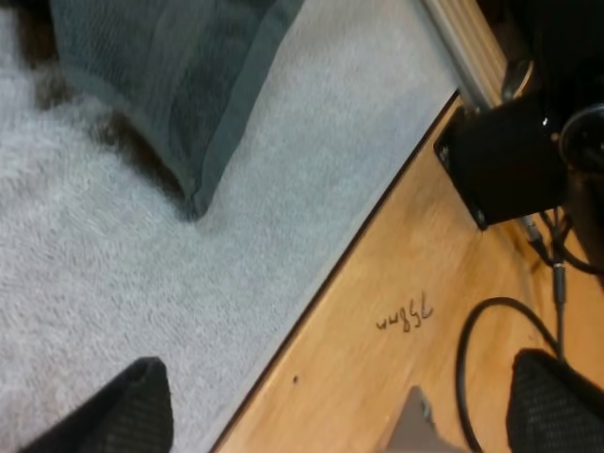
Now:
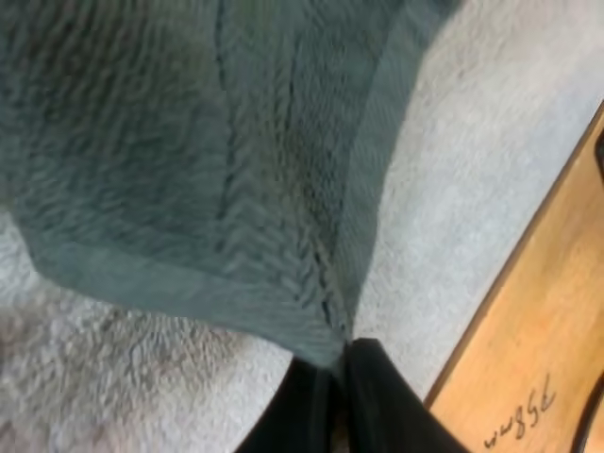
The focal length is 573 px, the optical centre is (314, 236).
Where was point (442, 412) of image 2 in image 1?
[336, 291]
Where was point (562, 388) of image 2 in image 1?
[438, 306]
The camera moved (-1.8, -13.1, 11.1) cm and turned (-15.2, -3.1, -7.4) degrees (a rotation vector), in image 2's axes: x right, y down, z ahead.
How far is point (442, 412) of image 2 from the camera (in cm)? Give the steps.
Same point in image 1: (336, 291)
Lens distortion: small
With the camera's turn undone = (336, 291) rotated by (15.2, 3.1, 7.4) degrees = (370, 143)
Disparity in y = 143 - 412 = -269 px
Pixels from centre = 143 - 236 = -93 px
Depth = (focal length * move down - pixels from centre * move ahead) / disparity = (573 * (-13.1) - (-93) * 11.1) / (-269) = (-7506.3 - (-1032.3)) / (-269) = -6474 / (-269) = 24.1 cm
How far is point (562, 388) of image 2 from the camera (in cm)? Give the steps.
Same point in image 1: (438, 306)
Lens distortion: small
With the camera's turn undone = (438, 306) rotated by (15.2, 3.1, 7.4) degrees = (471, 171)
Disparity in y = 171 - 388 = -217 px
Pixels from centre = 171 - 236 = -65 px
Depth = (focal length * move down - pixels from centre * move ahead) / disparity = (573 * (-13.1) - (-65) * 11.1) / (-217) = (-7506.3 - (-721.5)) / (-217) = -6784.8 / (-217) = 31.3 cm
